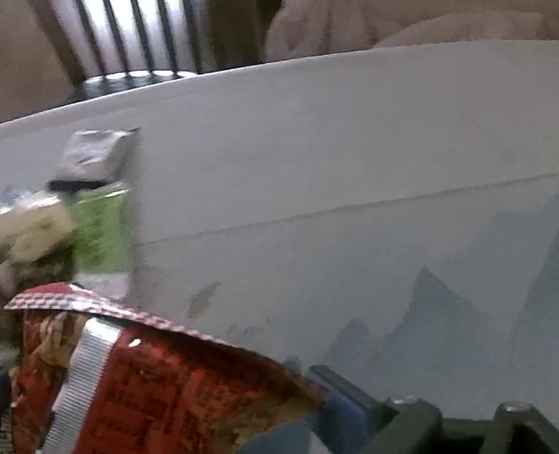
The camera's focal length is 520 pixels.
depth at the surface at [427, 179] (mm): 423
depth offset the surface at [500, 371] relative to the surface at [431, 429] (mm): 248
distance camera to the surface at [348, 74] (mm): 494
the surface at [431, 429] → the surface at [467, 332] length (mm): 289
